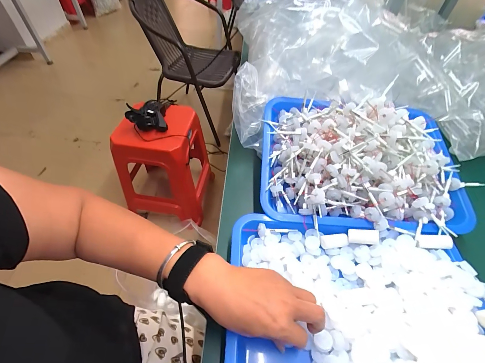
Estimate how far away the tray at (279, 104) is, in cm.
40.7
